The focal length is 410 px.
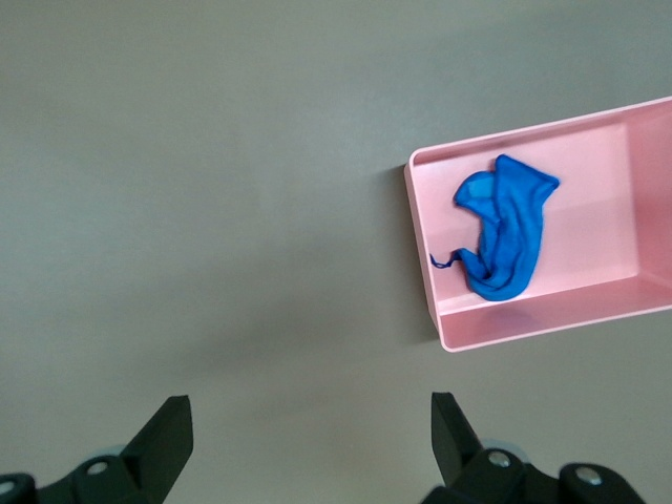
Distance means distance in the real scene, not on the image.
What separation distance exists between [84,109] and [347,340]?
0.472 meters

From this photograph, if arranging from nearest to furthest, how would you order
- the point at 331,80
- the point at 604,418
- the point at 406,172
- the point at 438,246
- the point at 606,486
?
the point at 606,486, the point at 406,172, the point at 331,80, the point at 438,246, the point at 604,418

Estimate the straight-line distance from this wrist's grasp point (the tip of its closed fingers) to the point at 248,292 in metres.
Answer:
0.423

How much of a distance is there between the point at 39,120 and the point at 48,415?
0.425m

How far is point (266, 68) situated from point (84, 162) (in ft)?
0.901

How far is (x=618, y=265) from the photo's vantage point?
22.34 inches

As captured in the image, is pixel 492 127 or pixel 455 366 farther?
pixel 455 366

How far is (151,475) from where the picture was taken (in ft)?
0.387

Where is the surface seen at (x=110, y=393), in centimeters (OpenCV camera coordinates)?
(-33.7, 20.6, 59.6)

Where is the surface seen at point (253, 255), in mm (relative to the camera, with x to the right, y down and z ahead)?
(-117, 3, 563)

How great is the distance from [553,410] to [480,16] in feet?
1.845

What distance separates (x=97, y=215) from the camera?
55.4 centimetres

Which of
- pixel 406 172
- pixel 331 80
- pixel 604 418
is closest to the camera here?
pixel 406 172

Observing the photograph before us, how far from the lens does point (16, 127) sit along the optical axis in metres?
0.534

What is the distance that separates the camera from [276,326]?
0.579m

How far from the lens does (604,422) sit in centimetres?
60.6

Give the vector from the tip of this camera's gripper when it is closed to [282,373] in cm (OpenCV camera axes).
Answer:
(-7.0, 11.5, 42.8)

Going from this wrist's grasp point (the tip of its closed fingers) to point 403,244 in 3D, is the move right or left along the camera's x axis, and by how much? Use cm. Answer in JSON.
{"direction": "right", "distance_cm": 10.1}

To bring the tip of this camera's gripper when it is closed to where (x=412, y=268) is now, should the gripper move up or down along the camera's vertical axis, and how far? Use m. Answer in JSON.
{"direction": "up", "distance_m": 0.039}

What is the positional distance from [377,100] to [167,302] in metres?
0.401

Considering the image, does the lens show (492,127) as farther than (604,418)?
No

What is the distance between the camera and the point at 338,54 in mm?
521

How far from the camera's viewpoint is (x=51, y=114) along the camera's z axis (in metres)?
0.532

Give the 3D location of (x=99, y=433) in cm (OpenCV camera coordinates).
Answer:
(-36.0, 27.0, 60.6)

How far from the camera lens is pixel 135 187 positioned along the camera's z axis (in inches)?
21.56

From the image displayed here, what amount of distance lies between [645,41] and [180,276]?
0.690 metres
